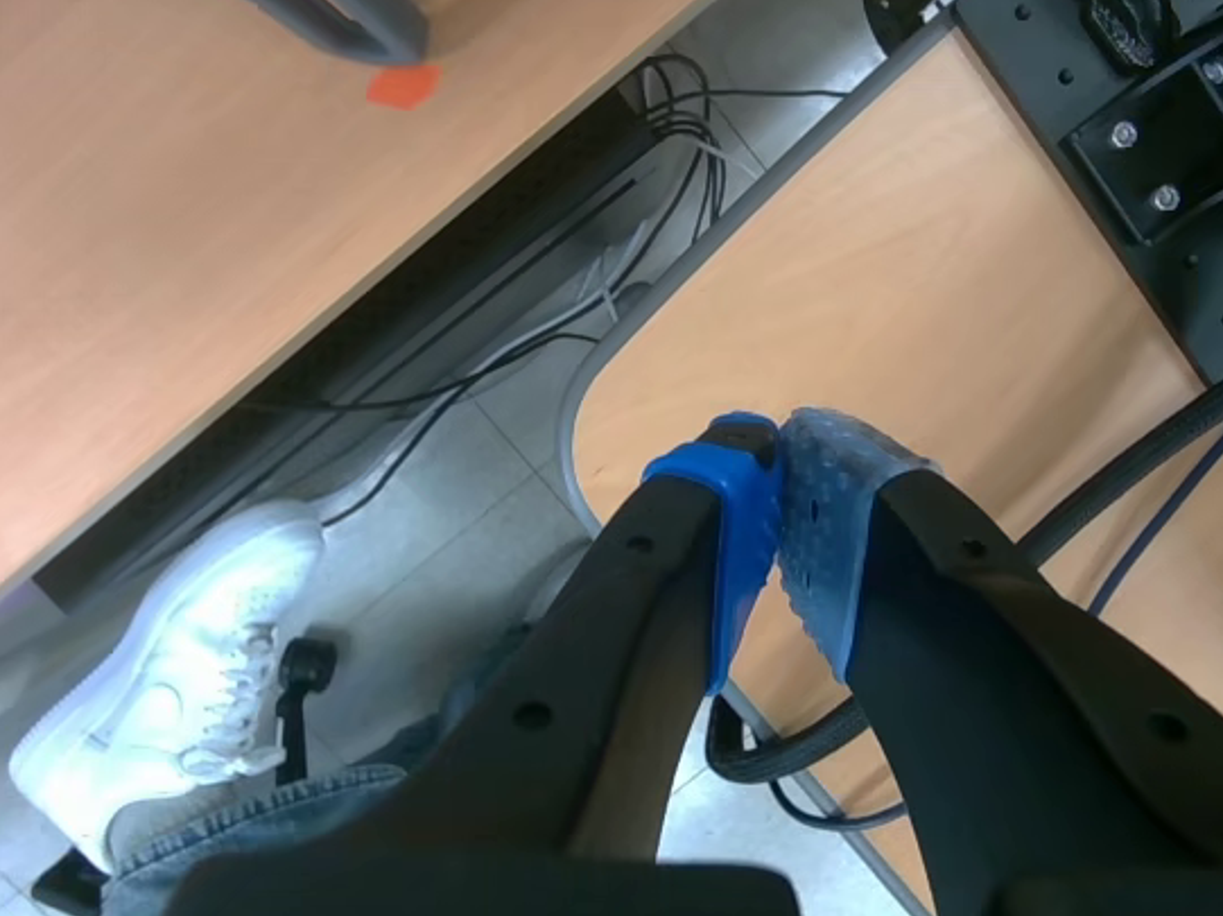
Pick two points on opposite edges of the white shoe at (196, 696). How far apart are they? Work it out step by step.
Real span ≈ 24.9 cm
Edges: (73, 843), (323, 545)
Span in pixels = √((323 - 73)² + (843 - 545)²) = 389 px
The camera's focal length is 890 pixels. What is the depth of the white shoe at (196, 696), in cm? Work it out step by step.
Distance = focal length · real span / span in pixels = 890 · 24.9 / 389 = 57.0 cm
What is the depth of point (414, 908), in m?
0.04
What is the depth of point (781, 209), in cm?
35.3
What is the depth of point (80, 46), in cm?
34.7
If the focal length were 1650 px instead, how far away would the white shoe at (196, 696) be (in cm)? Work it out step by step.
Distance = focal length · real span / span in pixels = 1650 · 24.9 / 389 = 105.6 cm
